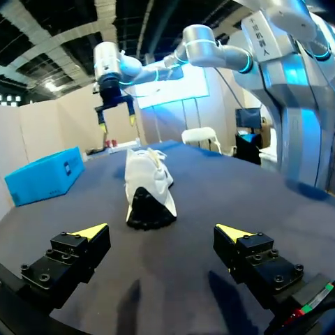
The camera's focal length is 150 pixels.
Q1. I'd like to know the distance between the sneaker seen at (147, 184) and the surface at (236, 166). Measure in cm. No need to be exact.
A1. 33

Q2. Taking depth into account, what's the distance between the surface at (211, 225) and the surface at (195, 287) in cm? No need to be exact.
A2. 11

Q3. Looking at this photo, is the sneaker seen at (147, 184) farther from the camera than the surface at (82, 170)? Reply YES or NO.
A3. NO

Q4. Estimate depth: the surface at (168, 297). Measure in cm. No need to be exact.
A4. 11

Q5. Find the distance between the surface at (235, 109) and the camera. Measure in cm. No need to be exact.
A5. 251

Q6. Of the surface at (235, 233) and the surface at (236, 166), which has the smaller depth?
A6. surface at (235, 233)

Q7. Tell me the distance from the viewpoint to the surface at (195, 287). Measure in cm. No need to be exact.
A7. 12

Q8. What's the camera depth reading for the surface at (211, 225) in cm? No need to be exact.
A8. 22

